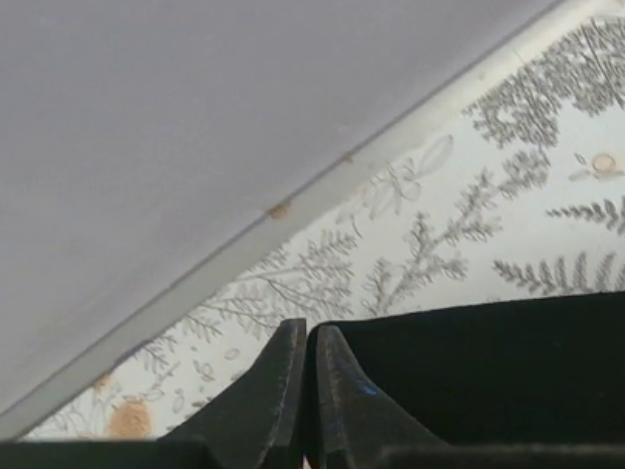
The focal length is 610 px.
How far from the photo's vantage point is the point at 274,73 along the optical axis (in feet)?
0.812

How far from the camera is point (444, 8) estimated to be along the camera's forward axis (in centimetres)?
25.5

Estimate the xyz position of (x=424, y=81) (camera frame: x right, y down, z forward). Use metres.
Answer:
(0.052, -0.071, 0.285)

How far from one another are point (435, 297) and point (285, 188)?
10.2 cm

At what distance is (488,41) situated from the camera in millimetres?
274

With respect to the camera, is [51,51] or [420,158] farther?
[420,158]

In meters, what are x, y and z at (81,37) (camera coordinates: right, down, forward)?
(-0.076, -0.064, 0.201)

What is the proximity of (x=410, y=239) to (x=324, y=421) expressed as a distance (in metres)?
0.185

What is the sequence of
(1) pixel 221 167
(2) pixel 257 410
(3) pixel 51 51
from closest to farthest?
(2) pixel 257 410
(3) pixel 51 51
(1) pixel 221 167

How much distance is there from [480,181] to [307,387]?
0.572 ft

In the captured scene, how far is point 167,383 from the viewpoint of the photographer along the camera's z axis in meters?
0.308

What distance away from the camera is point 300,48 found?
0.243 m

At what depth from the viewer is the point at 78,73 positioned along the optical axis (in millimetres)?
211

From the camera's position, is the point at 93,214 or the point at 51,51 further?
the point at 93,214

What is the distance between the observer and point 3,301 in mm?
297

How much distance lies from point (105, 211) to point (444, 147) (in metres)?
0.154

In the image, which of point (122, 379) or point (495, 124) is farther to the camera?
point (122, 379)

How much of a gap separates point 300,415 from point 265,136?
196mm

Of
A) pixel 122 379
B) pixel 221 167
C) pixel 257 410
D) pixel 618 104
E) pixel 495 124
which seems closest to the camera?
pixel 257 410

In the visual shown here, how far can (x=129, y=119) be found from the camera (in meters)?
0.238

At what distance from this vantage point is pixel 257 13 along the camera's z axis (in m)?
0.221

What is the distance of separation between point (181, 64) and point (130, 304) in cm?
16.0

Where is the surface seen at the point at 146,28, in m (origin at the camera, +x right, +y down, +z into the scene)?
(-0.056, -0.069, 0.208)
